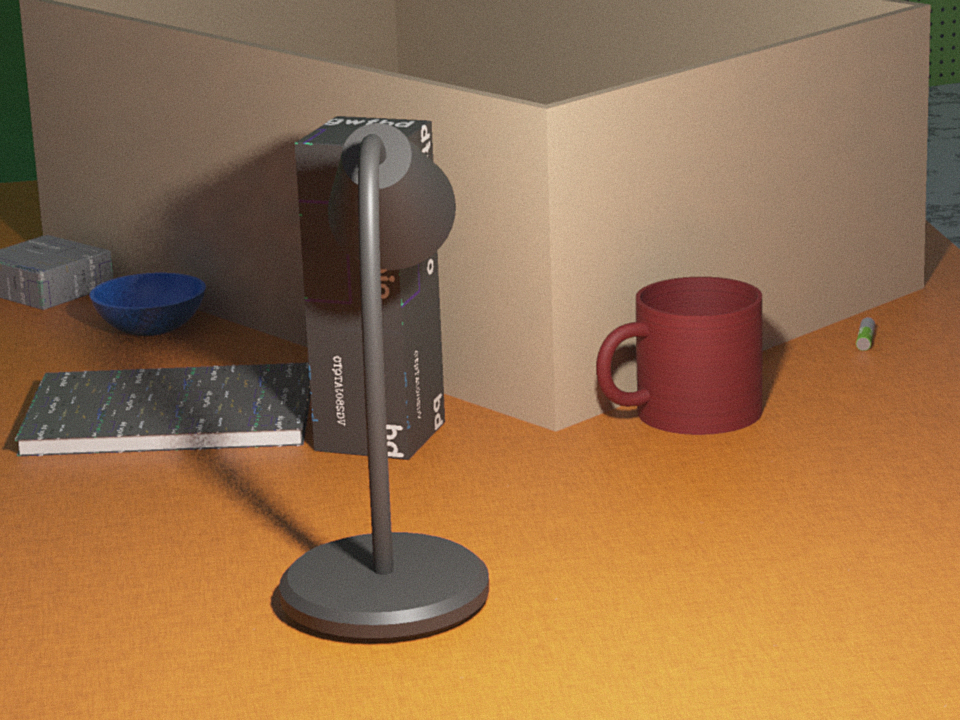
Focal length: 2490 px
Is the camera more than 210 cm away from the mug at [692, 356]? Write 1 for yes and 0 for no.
0
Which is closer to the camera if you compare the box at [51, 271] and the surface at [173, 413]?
the surface at [173, 413]
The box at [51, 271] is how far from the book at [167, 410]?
30 cm
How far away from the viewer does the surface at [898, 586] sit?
141 cm
